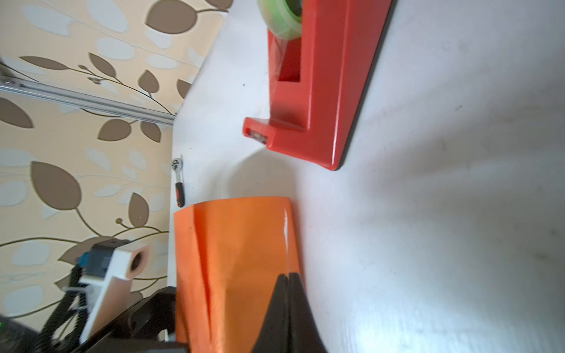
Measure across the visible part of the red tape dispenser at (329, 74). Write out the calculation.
True size ~ 7.3 cm
Endpoints: (268, 55), (366, 86)
Size in pixels = sqrt((366 - 268)**2 + (86 - 55)**2) = 103 px
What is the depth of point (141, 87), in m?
0.616
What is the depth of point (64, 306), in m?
0.211
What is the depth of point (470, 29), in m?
0.104
